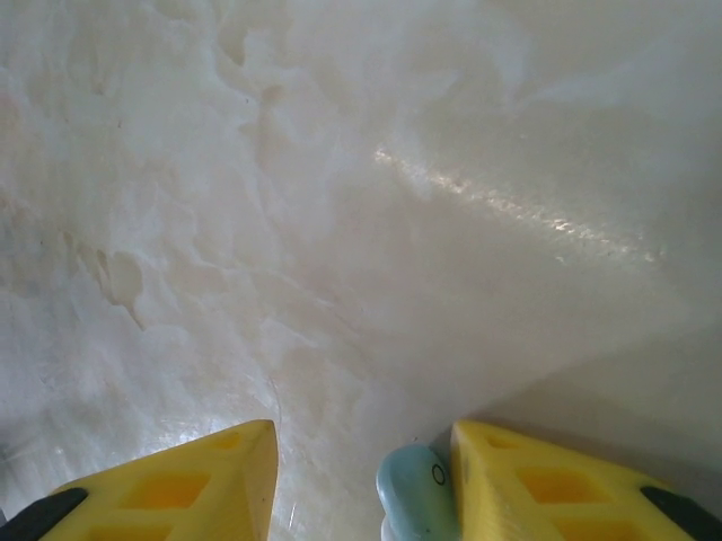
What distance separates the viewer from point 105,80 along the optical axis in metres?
0.171

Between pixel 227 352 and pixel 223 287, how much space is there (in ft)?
0.069

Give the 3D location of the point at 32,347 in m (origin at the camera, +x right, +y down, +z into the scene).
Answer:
(-0.197, 0.043, 0.263)

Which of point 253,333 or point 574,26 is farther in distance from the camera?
point 253,333

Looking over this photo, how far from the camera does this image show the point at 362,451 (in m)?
0.113

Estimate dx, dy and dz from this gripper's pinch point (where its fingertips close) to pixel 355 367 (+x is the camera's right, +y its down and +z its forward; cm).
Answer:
(-0.2, -1.2, 1.8)

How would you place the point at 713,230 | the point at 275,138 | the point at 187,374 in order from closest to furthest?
the point at 713,230
the point at 275,138
the point at 187,374

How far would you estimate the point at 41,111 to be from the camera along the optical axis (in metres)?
0.213

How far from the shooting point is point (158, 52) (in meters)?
0.147

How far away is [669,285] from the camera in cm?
7.0

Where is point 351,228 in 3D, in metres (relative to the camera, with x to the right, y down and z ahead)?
(-0.002, -0.011, 0.107)

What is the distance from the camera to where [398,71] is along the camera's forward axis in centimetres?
9.4

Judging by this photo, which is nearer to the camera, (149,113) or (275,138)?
(275,138)

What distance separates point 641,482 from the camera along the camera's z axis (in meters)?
0.065

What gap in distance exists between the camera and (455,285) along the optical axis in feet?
0.302

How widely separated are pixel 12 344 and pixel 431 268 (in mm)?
311

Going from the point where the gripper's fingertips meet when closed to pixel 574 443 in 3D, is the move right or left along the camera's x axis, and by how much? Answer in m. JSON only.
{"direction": "right", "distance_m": 0.039}

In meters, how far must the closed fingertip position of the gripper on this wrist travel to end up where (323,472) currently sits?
0.037

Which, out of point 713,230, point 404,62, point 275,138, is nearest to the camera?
point 713,230

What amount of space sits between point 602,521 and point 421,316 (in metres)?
0.050

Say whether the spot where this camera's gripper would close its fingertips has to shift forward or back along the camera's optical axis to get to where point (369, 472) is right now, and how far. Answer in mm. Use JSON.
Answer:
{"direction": "forward", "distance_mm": 19}

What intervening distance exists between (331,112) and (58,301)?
0.201 meters

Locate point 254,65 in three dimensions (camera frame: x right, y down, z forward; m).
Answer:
(-0.029, -0.057, 0.120)

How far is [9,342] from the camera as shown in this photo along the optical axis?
0.290 m

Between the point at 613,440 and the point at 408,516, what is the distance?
42 millimetres

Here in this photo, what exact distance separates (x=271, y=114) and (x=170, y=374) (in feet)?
0.346
